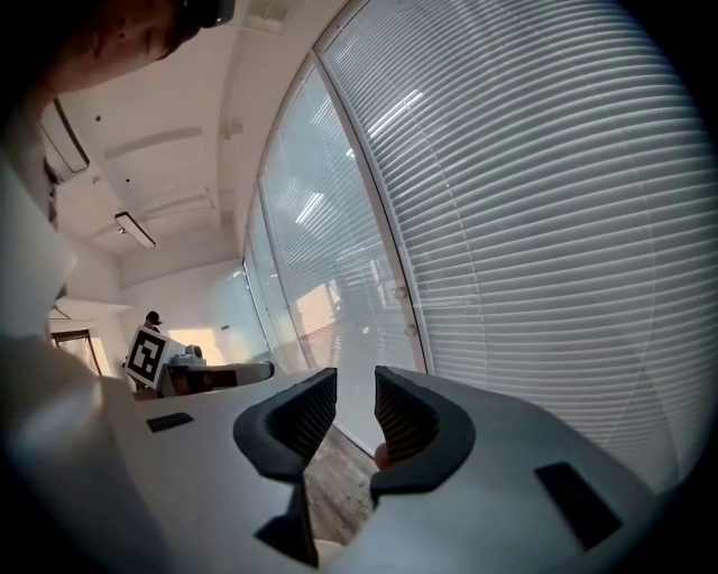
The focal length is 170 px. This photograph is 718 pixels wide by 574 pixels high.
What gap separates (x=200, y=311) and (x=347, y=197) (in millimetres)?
4242

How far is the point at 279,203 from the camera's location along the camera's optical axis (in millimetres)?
1002

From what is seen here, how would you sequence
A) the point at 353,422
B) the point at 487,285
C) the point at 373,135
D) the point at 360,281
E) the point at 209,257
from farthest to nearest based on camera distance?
the point at 209,257 → the point at 353,422 → the point at 360,281 → the point at 373,135 → the point at 487,285

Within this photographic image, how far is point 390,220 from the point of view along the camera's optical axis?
441mm

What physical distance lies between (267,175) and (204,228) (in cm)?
354.9

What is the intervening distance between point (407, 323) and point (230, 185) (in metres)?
3.545

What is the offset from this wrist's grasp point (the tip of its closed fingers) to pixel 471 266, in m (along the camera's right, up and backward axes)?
(0.256, 0.092, -0.215)

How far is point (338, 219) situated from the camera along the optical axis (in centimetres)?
60.5

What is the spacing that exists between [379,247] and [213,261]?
436.3cm

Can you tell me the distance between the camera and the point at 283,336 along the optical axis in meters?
1.840

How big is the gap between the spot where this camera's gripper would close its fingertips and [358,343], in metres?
0.631

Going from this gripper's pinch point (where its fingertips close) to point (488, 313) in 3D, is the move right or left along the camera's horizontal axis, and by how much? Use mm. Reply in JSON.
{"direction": "right", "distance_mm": 297}

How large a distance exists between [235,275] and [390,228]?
425.9 centimetres

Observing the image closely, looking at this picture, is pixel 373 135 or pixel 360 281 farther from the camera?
pixel 360 281

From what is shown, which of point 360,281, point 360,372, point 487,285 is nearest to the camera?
point 487,285

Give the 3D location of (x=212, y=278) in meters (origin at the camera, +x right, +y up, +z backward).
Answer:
(-3.268, 0.128, -3.181)

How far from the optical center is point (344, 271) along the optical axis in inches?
25.69

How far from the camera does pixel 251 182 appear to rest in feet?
4.918

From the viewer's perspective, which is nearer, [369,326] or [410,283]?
[410,283]

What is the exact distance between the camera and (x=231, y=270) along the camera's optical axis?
347.2 cm

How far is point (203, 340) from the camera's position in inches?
112.81

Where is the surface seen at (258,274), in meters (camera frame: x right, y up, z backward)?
(-1.313, 0.137, -2.096)

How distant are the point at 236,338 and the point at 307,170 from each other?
13.311 feet

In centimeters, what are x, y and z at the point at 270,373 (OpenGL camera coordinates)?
(-10.5, -11.2, -18.3)

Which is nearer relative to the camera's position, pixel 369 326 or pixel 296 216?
pixel 369 326

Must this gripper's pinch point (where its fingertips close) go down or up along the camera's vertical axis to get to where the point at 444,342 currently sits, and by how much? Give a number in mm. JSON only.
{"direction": "down", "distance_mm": 102}

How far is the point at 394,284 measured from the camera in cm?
48.4
